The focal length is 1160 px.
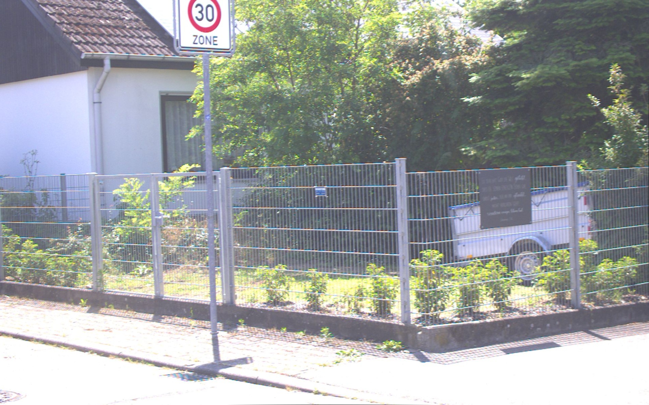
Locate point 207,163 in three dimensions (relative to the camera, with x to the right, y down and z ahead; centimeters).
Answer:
(-210, -64, 2108)

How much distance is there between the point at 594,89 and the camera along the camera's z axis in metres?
15.6

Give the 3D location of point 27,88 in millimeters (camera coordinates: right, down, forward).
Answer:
(-5419, -2013, 21286)

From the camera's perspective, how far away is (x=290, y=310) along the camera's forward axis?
1152 cm

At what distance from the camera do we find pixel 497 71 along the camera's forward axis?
16963 millimetres

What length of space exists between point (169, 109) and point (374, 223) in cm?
452

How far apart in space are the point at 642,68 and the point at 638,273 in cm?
427

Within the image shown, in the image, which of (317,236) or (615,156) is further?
(317,236)

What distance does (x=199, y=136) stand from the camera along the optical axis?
2098 centimetres

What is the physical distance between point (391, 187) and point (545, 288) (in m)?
4.98

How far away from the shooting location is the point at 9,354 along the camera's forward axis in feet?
36.2

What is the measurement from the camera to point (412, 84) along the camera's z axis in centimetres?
1726

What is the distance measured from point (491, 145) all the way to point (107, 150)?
642 cm

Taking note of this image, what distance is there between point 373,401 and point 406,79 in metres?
9.67

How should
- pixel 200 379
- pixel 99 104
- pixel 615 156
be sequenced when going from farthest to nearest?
pixel 99 104
pixel 615 156
pixel 200 379

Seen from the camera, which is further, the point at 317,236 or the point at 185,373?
the point at 317,236

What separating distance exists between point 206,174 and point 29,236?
3.55 m

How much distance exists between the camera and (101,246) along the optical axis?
56.4 ft

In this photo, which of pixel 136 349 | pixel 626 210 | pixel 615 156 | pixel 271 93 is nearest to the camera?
pixel 136 349

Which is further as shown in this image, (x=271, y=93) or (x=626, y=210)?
(x=271, y=93)

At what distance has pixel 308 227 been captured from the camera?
1843 centimetres

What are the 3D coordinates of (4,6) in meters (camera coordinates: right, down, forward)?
(-5.90, -3.54, 21.46)

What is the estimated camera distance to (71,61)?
1976cm
